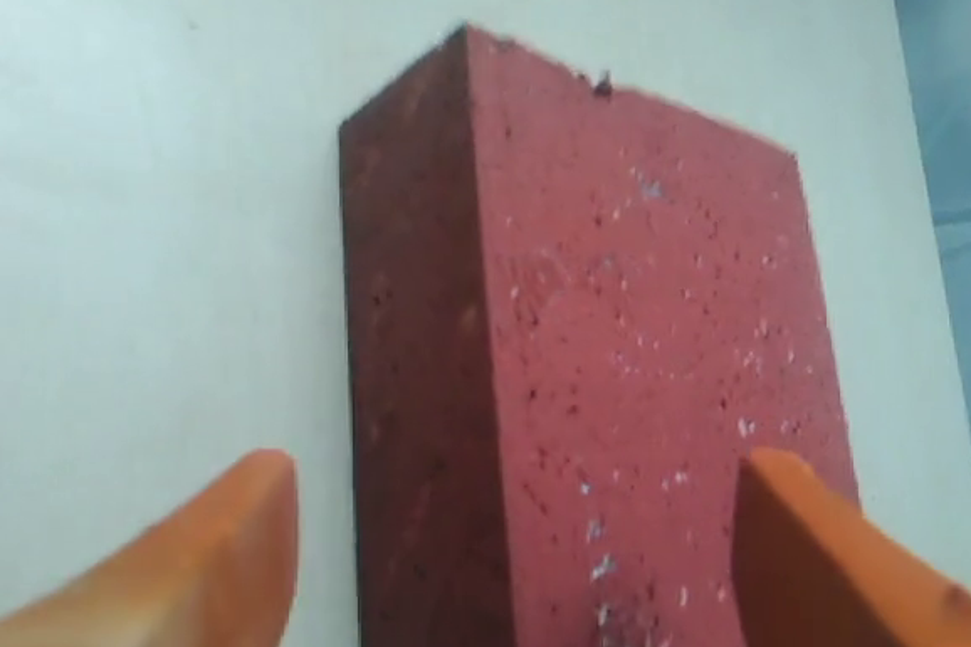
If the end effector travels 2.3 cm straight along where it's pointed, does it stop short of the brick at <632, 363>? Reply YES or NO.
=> YES
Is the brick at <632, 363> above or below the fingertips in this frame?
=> above
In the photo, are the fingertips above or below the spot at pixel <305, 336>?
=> below
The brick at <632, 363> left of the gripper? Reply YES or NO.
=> NO
